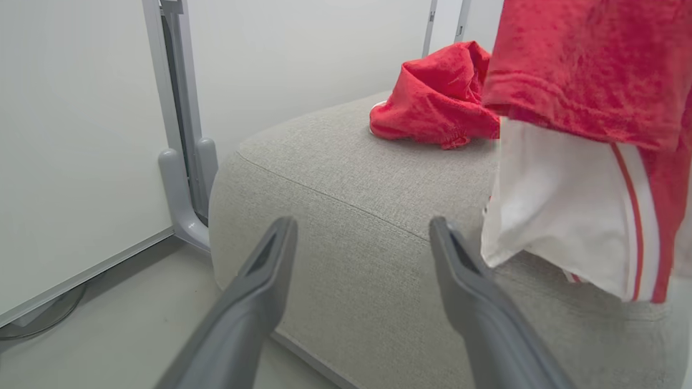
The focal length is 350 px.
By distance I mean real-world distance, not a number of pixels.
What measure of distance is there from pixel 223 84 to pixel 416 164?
1.638 feet

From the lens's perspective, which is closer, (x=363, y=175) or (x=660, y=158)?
(x=660, y=158)

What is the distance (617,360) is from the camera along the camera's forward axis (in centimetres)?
23.3

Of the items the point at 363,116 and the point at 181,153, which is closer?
the point at 363,116

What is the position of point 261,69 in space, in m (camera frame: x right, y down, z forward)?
(-0.181, -0.274, 0.784)

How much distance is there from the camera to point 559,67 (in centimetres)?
17.4

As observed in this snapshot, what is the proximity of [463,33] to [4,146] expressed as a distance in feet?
4.379

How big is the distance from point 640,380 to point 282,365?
47.8cm

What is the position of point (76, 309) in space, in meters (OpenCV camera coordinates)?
(-0.476, 0.205, 0.635)

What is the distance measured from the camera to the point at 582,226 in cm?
21.3

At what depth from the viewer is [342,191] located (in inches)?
14.52

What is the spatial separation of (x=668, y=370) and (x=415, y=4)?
127.4cm

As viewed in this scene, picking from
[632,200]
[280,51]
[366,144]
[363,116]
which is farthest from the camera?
[280,51]

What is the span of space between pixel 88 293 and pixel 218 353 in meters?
0.772

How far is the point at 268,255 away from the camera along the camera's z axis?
86 mm

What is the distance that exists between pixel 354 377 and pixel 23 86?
1.830ft

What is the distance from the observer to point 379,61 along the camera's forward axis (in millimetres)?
1168

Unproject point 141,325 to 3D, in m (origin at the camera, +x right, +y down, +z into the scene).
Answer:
(-0.349, 0.226, 0.614)

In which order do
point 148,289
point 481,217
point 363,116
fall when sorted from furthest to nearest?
point 148,289 > point 363,116 > point 481,217

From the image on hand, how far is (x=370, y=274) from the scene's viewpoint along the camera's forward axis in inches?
13.13

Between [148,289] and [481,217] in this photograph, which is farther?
[148,289]

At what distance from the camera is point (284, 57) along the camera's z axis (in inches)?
32.38

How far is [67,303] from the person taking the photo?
0.638m
